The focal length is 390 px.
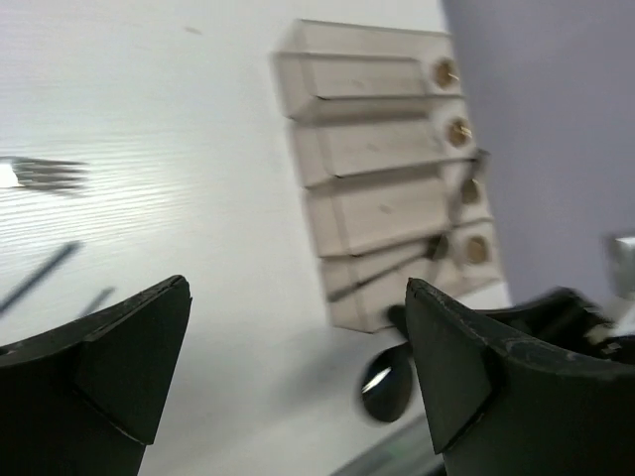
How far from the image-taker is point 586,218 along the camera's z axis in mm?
531

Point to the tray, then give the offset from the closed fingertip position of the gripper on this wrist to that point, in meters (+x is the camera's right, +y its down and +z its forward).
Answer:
(367, 149), offset (0.076, -0.130, 0.327)

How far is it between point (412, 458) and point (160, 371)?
453 mm

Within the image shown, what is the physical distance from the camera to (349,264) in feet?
1.468

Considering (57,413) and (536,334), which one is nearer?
(57,413)

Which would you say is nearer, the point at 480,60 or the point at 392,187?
the point at 392,187

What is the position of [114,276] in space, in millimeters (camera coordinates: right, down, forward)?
(-165, 29, 327)

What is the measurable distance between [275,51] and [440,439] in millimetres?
417

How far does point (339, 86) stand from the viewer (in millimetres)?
462

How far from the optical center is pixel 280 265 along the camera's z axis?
1.331 feet

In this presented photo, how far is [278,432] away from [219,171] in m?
0.267

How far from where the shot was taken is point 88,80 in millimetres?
328

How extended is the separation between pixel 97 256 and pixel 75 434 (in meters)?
0.276

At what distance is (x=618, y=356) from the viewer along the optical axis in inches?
7.66

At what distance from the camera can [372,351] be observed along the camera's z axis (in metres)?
0.457

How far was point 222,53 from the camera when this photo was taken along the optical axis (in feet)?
1.289

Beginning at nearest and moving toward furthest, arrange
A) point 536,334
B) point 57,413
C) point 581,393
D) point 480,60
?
1. point 581,393
2. point 57,413
3. point 536,334
4. point 480,60

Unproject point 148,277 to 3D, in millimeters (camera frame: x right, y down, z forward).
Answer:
(-142, 31, 340)
